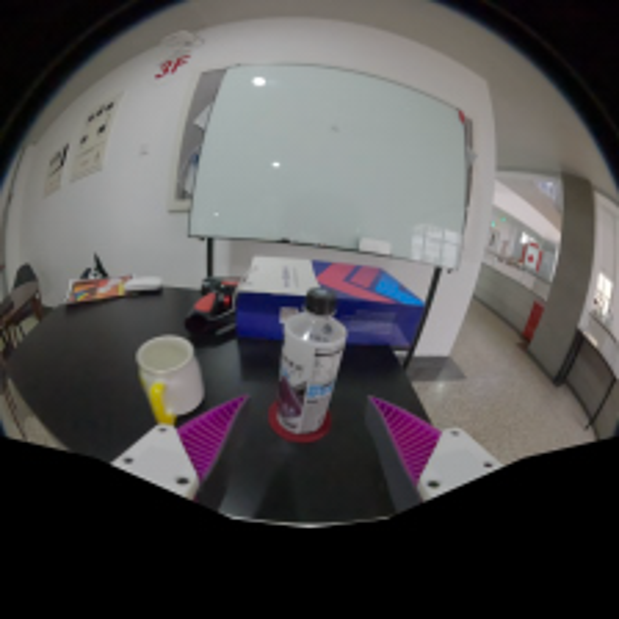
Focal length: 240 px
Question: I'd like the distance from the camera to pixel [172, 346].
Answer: About 12.2 inches.

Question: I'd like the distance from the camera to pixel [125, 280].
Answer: About 26.0 inches.

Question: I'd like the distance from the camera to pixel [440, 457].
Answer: About 3.0 inches.

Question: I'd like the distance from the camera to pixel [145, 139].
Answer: About 38.3 inches.

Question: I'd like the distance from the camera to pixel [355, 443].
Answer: About 11.4 inches.

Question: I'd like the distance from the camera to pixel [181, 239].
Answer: About 51.6 inches.

